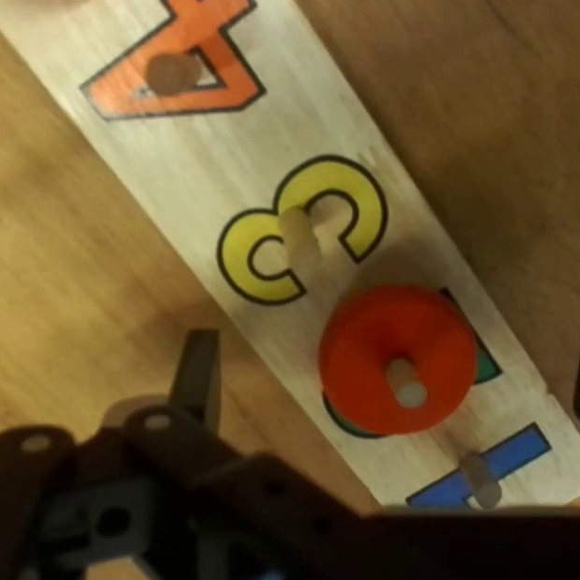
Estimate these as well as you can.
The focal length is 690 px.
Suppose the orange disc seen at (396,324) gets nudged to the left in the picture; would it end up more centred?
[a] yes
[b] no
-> a
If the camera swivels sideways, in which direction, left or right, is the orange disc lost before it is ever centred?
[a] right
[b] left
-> b
